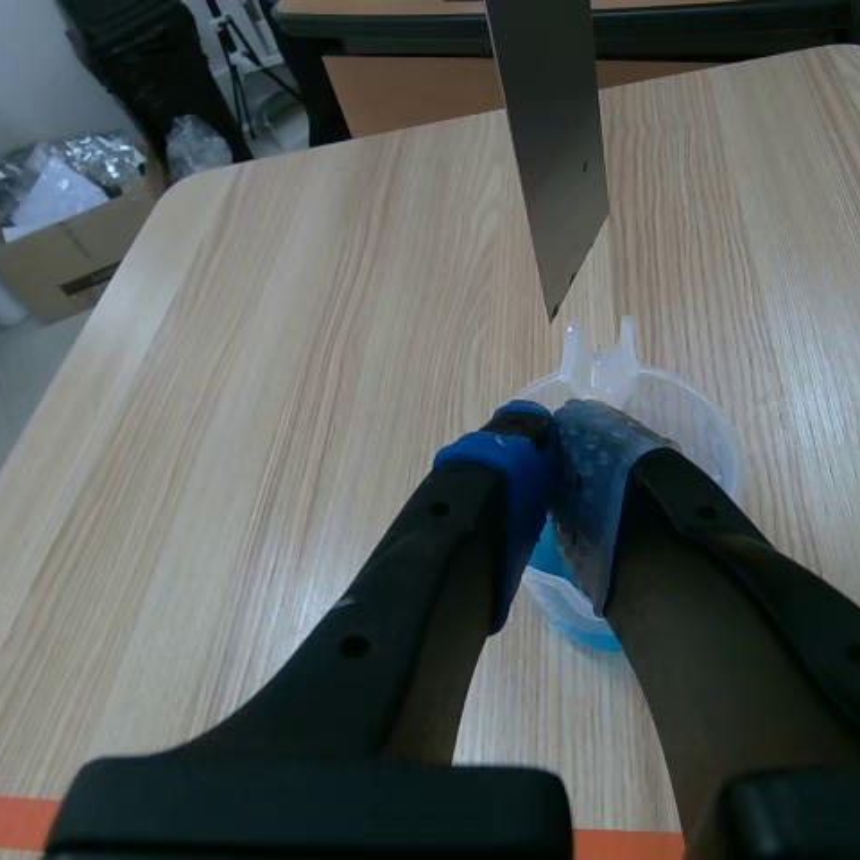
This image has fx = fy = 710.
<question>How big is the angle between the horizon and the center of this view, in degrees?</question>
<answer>about 47°</answer>
